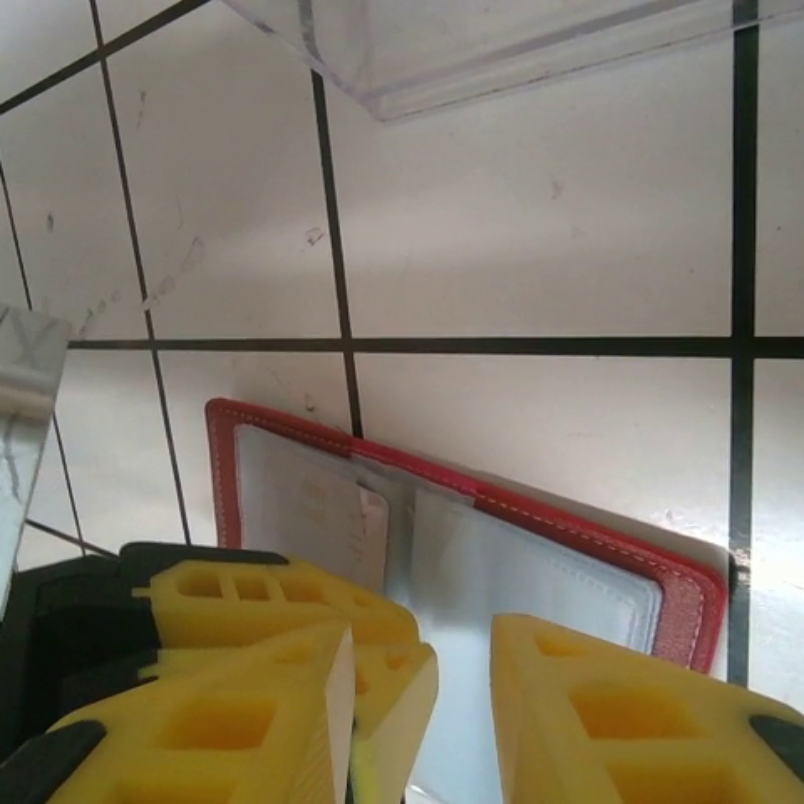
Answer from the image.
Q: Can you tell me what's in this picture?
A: Yellow gripper fingers hover over an open red-edged holder with clear plastic sleeves, lying on a white tiled surface with a clear plastic object near the top.
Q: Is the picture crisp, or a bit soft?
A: A bit soft and grainy.
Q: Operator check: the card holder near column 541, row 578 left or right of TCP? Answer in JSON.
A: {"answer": "right"}
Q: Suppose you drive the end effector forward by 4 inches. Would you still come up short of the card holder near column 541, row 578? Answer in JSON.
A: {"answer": false}
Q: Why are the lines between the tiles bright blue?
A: They aren't blue; they're black.
